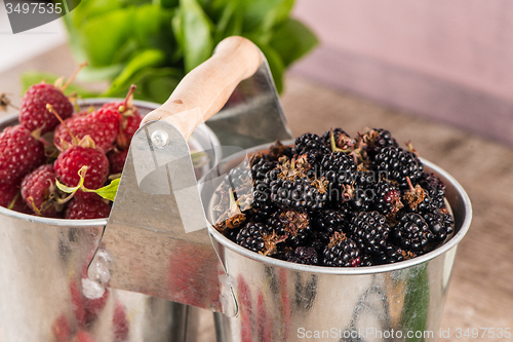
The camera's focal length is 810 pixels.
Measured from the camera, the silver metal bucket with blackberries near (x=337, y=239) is 292 millimetres away.
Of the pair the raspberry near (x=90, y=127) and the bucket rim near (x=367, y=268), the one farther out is the raspberry.
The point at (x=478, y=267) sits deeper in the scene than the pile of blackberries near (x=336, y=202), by 138 millimetres.
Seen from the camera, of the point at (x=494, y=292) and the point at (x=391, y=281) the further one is the point at (x=494, y=292).
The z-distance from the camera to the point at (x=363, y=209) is 303 millimetres.
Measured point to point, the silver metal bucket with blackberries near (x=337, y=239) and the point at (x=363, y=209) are 19 millimetres apart.
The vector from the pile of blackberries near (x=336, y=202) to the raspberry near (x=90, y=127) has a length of 110 millimetres.
